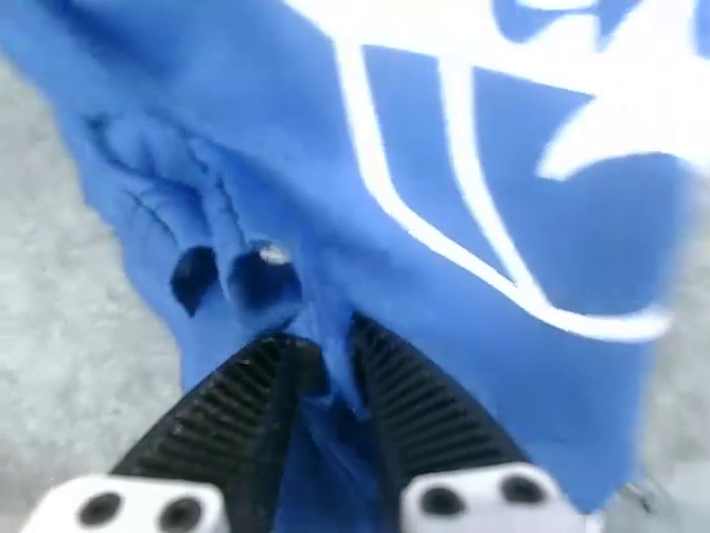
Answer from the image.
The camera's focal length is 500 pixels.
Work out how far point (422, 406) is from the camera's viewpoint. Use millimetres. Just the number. 97
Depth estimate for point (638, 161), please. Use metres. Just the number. 0.110
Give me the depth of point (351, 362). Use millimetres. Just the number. 121
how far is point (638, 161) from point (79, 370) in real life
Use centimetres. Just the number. 16.8
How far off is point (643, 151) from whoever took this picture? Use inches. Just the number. 4.3
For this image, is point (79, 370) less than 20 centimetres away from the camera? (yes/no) yes
